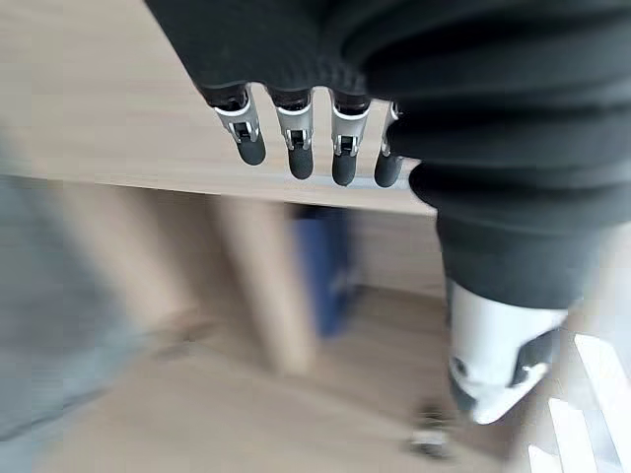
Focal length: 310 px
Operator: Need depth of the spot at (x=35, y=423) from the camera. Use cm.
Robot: Approx. 59.0 cm
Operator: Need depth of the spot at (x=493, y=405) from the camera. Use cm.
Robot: Approx. 8.1 cm
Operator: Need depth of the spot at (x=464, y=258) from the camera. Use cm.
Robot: Approx. 6.3 cm
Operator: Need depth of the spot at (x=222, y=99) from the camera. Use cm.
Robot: Approx. 11.5 cm
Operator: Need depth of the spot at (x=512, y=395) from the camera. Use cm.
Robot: Approx. 7.8 cm
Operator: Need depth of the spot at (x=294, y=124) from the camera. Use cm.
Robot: Approx. 15.1 cm
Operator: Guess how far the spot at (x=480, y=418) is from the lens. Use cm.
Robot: Approx. 8.6 cm
